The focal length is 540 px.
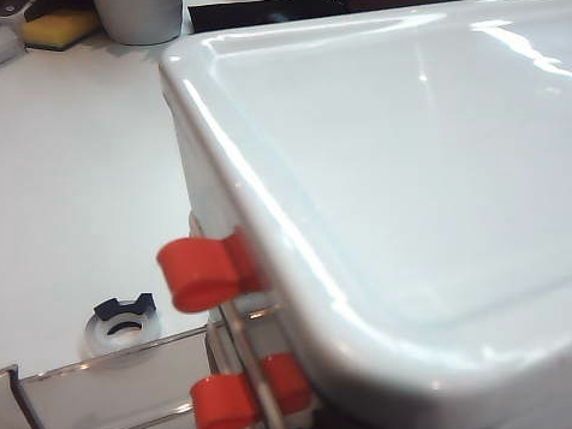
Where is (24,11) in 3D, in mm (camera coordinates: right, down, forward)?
(-387, -301, 866)

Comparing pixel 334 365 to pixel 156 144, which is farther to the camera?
pixel 156 144

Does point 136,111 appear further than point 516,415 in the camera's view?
Yes

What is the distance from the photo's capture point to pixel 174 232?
0.49m

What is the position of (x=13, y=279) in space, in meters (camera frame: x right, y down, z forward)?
(-0.215, 0.052, 0.452)

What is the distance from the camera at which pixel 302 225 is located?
87 millimetres

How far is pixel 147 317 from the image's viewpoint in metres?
0.40

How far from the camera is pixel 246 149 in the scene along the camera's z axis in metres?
0.10

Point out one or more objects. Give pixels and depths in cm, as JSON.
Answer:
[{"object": "drawer", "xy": [442, 172], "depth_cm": 10.1}]

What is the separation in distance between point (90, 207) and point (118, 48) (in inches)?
16.52

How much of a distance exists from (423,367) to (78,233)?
477mm

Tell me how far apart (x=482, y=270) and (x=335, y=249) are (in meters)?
0.02

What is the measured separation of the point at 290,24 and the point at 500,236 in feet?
0.33

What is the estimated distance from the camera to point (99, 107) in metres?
0.70

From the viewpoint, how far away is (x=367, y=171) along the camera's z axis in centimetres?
10.2

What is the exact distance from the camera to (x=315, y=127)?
115 mm

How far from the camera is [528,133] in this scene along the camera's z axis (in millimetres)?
112

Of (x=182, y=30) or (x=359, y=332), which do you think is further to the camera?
(x=182, y=30)
